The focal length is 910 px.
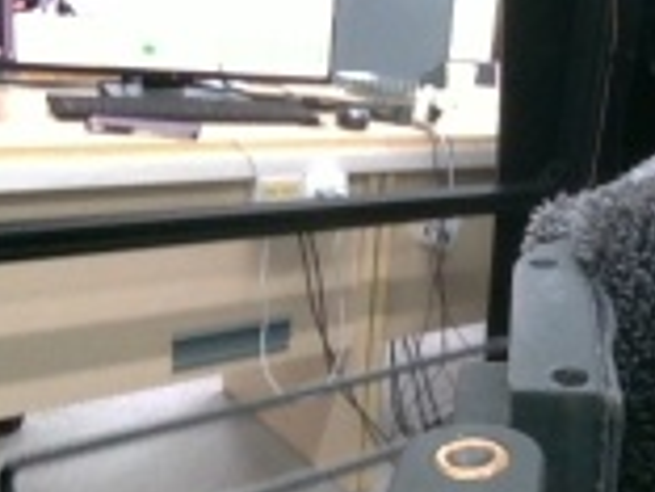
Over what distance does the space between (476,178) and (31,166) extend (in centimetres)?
77.8

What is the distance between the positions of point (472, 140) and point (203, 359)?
24.55 inches

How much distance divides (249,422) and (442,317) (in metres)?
0.560

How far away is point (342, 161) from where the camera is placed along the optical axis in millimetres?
1602

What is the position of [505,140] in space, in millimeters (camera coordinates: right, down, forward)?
(292, -173, 1476)

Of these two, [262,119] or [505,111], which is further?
[262,119]

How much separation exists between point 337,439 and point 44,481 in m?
0.562

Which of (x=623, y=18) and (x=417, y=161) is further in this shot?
(x=417, y=161)

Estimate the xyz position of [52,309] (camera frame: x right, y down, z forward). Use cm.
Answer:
(-39.5, 9.5, 148.6)

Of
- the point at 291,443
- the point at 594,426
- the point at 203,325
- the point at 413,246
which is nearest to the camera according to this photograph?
the point at 594,426

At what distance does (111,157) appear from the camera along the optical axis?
1.418 meters

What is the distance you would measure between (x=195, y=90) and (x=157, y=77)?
0.068 m

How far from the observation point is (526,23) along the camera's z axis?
1414 mm

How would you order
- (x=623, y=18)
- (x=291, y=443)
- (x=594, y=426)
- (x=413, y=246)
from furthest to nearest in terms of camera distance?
(x=291, y=443), (x=413, y=246), (x=623, y=18), (x=594, y=426)

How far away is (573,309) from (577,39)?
1440mm

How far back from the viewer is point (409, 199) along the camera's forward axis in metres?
1.342

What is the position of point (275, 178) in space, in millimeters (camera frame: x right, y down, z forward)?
(-76, -109, 1544)

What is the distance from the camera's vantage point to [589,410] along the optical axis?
0.076 metres

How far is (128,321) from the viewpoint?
155.0cm

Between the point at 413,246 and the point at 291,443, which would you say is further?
the point at 291,443

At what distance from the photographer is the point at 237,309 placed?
1.641 meters

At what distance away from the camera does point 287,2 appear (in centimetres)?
182.1

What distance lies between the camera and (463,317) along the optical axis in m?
1.886
